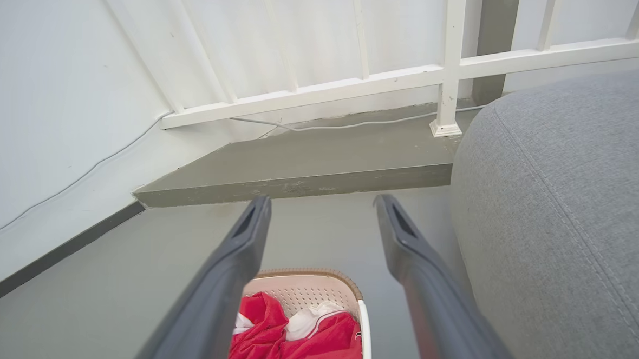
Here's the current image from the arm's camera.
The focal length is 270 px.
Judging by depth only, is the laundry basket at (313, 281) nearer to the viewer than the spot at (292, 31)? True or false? True.
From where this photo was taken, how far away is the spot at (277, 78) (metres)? 0.944 m.
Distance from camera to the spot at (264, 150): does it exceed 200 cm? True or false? False.
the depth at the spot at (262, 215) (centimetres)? 9.5 cm.
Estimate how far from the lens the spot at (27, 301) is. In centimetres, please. 70.4 cm.
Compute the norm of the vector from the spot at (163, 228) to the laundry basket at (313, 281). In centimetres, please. 61.3 cm.
